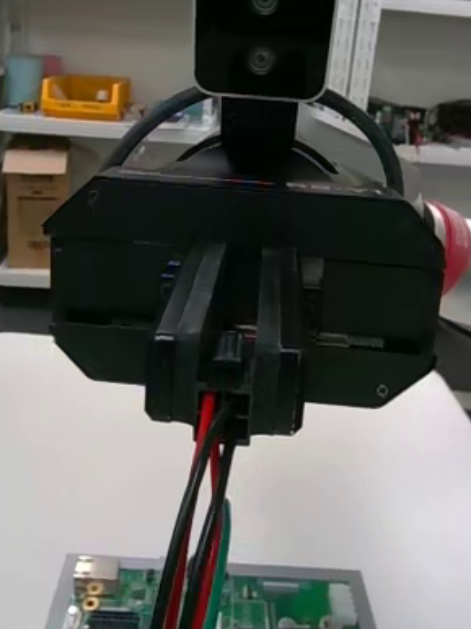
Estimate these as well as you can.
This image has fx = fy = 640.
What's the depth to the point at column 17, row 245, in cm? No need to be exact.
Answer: Approx. 254 cm
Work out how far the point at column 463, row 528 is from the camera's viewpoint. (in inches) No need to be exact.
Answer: Approx. 28 in
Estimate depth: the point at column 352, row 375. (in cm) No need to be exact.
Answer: Approx. 20 cm
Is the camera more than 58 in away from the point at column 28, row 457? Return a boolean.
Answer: False
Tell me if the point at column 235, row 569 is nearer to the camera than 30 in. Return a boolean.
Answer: True
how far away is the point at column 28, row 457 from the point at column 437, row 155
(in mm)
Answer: Approx. 2186 mm
